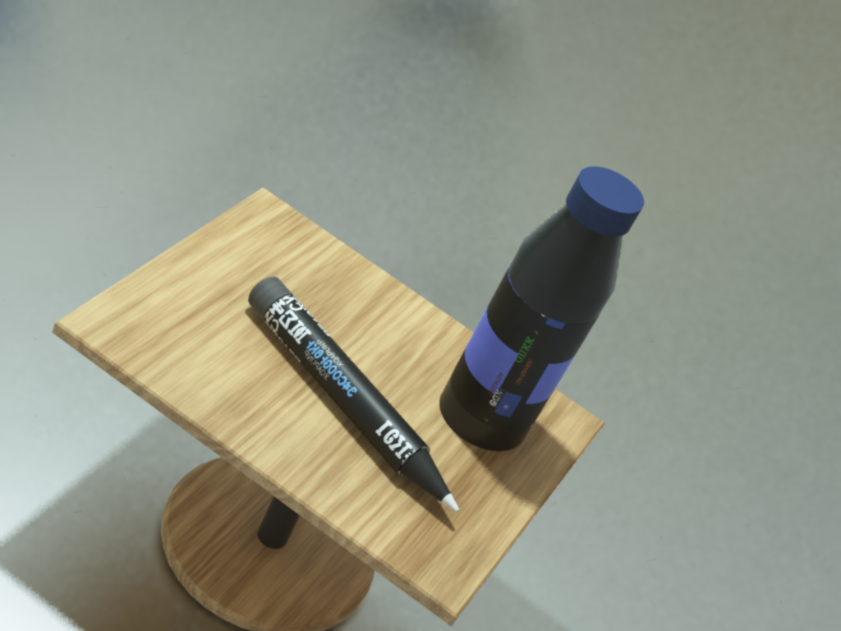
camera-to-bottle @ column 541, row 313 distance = 0.616m
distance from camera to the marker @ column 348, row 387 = 0.642m
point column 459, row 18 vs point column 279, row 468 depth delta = 0.645m
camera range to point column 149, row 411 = 0.790m
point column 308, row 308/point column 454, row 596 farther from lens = Point column 308, row 308
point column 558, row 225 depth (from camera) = 0.606m
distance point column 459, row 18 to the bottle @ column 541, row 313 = 0.692m
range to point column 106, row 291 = 0.654m
